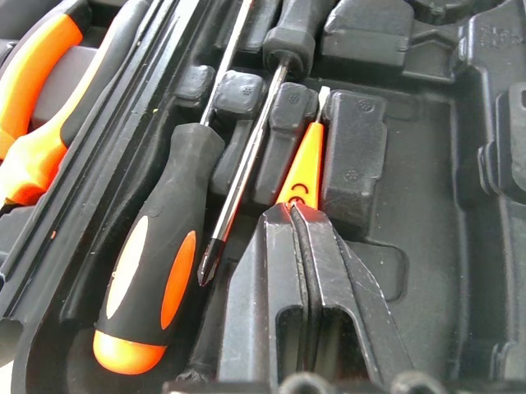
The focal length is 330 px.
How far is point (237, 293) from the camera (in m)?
0.079
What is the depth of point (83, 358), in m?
0.100
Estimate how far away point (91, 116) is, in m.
0.117
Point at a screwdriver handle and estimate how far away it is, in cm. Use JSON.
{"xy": [154, 268], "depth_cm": 9.9}
